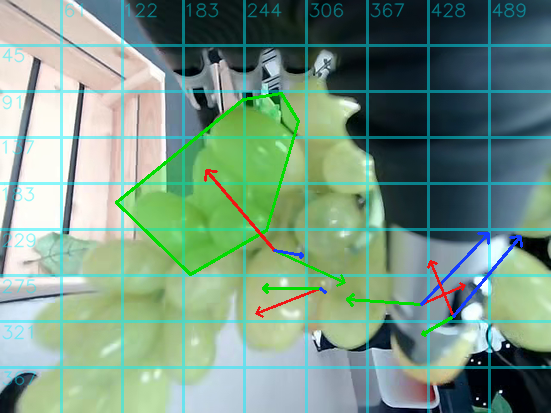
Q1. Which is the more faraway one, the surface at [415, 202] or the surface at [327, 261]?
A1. The surface at [327, 261]

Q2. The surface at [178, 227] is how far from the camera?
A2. 10.4 centimeters

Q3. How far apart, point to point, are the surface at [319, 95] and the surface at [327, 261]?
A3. 7.0 centimeters

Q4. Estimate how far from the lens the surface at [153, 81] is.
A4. 42.8 centimeters

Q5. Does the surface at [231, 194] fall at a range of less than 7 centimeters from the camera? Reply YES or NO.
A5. NO

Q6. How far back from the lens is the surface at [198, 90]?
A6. 12.3 centimeters

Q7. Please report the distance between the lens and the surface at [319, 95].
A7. 11.4 centimeters

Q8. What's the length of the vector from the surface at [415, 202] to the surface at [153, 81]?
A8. 48.8 centimeters

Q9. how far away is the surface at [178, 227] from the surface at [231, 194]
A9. 2.4 centimeters

